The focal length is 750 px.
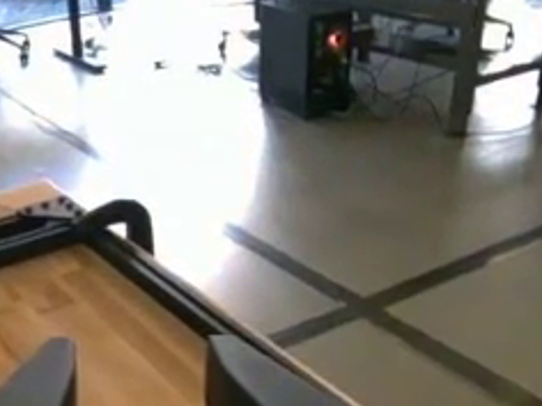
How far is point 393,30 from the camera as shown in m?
3.90

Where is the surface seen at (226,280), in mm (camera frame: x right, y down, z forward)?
(-142, 237, 2304)

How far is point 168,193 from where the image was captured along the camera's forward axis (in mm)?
2894

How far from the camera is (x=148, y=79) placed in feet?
14.13

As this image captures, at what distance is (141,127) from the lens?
358.8 cm

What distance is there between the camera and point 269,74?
379.2 cm

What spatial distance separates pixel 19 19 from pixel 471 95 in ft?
9.33

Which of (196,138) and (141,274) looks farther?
(196,138)

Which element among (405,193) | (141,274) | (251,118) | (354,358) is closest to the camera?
(141,274)

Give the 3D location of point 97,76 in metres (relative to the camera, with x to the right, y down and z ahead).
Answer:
(-1.027, -0.755, 4.384)

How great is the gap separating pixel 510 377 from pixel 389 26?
2.33 m

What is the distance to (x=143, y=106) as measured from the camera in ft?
12.73

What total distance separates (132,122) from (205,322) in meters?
3.15

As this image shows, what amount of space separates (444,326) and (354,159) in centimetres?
119.8

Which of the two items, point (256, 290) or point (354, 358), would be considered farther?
point (256, 290)

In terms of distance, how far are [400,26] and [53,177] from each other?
187.2 centimetres

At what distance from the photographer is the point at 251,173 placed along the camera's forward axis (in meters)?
3.08

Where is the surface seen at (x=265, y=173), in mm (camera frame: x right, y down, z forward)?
(-37, -118, 3085)

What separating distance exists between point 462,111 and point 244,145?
918 mm

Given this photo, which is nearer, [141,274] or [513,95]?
[141,274]

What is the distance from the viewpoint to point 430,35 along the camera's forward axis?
3.87m

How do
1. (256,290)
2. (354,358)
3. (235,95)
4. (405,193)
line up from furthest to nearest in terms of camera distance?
(235,95)
(405,193)
(256,290)
(354,358)

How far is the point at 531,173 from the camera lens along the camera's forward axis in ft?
10.14
